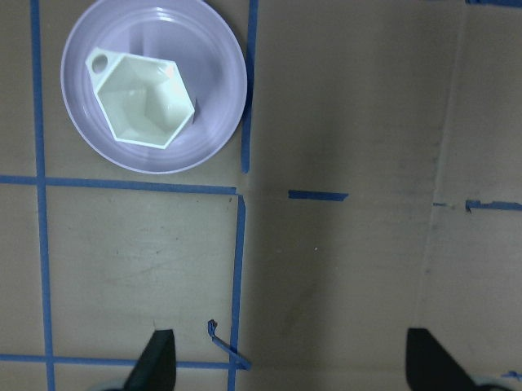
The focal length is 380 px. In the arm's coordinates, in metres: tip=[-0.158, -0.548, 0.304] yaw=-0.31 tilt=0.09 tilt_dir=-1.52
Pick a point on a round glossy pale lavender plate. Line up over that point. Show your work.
Round glossy pale lavender plate: pixel (183, 32)
Where the gripper would land: (265, 197)
Error right in the picture ≈ -0.088 m
Error up in the picture ≈ 0.188 m
Picture right, in the arm's axes = (cos(yaw), sin(yaw)) = (cos(-0.31), sin(-0.31)) = (0.952, -0.305)
Picture up, in the arm's axes = (-sin(yaw), cos(yaw)) = (0.305, 0.952)
Move = error right * picture right + error up * picture up = -0.088 * (0.952, -0.305) + 0.188 * (0.305, 0.952) = (-0.026, 0.206) m
New position = tip + move = (-0.158, -0.548) + (-0.026, 0.206) = (-0.184, -0.342) m
Distance to move = sqrt((-0.026)^2 + 0.206^2) = 0.208 m
Lined up before the move (within 0.02 m)? 0.208 >= 0.02, so no
